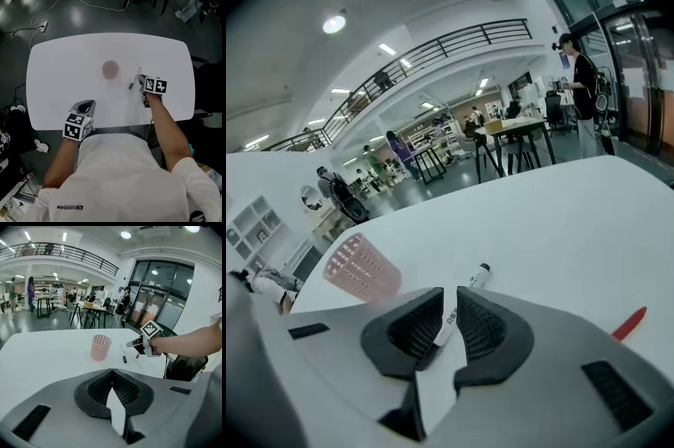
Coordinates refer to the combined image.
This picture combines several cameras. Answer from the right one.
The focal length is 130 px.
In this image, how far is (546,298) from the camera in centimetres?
11.6

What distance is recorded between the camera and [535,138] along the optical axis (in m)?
1.125

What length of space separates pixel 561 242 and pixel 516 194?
0.476 ft

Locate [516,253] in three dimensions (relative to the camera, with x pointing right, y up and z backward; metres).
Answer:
(0.094, -0.042, -0.175)

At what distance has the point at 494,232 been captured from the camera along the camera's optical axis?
0.219 m

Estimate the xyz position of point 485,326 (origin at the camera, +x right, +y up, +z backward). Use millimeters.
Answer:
(24, -70, -76)

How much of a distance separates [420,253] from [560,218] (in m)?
0.261

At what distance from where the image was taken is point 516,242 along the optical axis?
0.614 ft

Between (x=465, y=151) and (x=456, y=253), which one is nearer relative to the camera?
(x=456, y=253)

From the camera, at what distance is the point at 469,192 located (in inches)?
13.93

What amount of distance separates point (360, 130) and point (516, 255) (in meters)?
5.585

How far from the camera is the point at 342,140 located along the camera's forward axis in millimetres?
3483

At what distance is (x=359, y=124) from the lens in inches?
129.33

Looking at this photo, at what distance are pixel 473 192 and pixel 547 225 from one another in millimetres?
211

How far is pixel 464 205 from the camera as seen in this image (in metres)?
0.319

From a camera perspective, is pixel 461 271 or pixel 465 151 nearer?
pixel 461 271

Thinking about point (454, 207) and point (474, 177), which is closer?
point (454, 207)

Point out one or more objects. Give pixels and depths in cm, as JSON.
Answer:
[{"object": "marker", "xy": [476, 276], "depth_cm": 16.2}]
